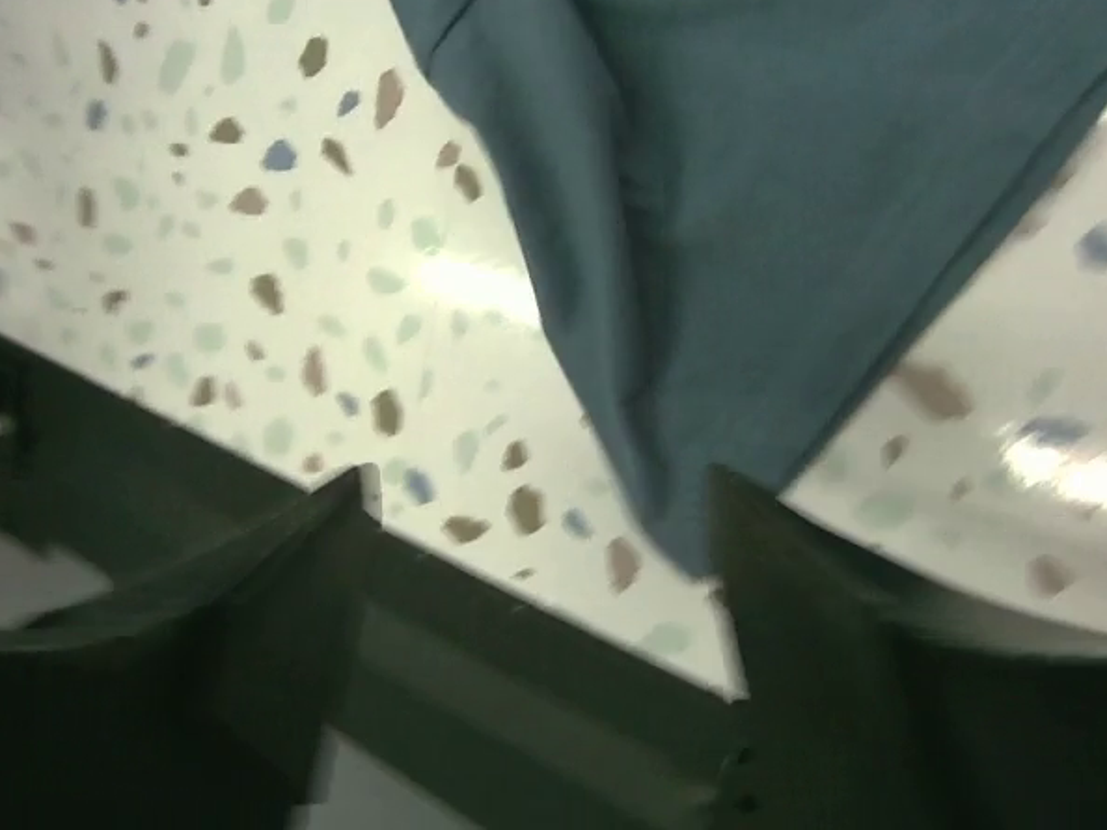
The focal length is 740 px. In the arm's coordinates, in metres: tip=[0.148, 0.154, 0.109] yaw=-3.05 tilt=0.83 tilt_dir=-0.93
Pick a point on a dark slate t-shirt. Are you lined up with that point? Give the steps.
Dark slate t-shirt: at (763, 144)
Where the gripper would land if it went straight down: (693, 396)
Gap right in the picture ≈ 0.018 m
Gap up in the picture ≈ 0.077 m
Picture right, in the arm's axes = (cos(yaw), sin(yaw)) = (cos(-3.05), sin(-3.05)) = (-0.996, -0.091)
Picture up, in the arm's axes = (-sin(yaw), cos(yaw)) = (0.091, -0.996)
Move = gap right × picture right + gap up × picture up = 0.018 × (-0.996, -0.091) + 0.077 × (0.091, -0.996) = (-0.011, -0.078) m
Goal = tip + move = (0.148, 0.154) + (-0.011, -0.078) = (0.137, 0.076) m
Distance to move = √((-0.011)² + (-0.078)²) = 0.079 m
Lined up (within 0.02 m)? 0.079 ≥ 0.02, so no
